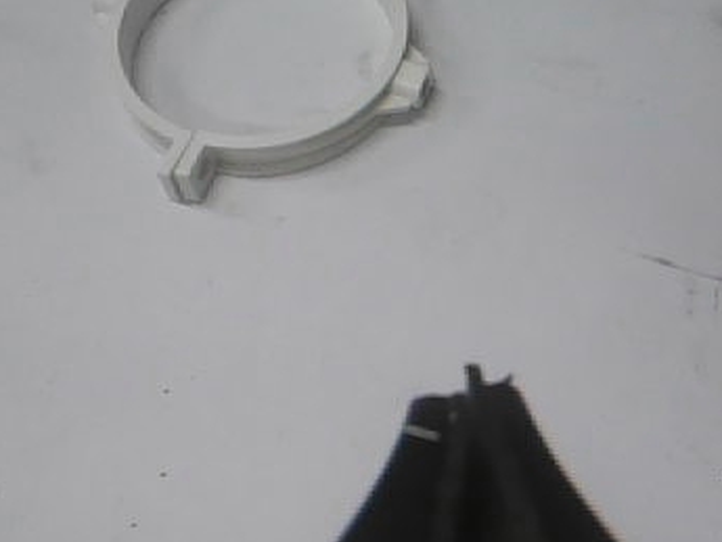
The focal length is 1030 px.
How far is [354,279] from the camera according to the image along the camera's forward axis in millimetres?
390

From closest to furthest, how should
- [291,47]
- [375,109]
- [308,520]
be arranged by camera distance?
[308,520] → [375,109] → [291,47]

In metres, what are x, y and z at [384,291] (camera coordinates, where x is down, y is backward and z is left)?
(0.008, -0.386, -0.009)

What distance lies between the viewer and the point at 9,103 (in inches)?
17.20

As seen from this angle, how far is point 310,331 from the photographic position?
38.1cm

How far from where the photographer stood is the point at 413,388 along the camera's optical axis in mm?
368

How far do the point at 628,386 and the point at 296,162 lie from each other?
0.507ft

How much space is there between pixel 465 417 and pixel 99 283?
12.16 inches

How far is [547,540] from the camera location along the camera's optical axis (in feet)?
0.270

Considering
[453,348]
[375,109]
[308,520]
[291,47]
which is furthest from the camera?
[291,47]

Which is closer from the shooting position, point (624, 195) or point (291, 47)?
point (624, 195)

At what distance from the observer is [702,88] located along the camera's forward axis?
0.415 metres

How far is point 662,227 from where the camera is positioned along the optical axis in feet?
1.275

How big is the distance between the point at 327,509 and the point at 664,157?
0.615 feet

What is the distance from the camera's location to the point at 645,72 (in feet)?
1.381

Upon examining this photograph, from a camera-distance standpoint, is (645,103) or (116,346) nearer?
(116,346)

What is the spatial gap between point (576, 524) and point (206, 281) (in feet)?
1.045

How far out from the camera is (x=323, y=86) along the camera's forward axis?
43.1 cm

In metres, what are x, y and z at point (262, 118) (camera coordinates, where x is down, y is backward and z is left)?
(-0.063, -0.426, 0.040)

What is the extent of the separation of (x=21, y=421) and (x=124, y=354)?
0.039 m

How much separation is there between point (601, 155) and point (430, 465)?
32.8 centimetres

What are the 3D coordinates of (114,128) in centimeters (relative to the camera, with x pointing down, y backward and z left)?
(-5.8, -42.8, 10.0)
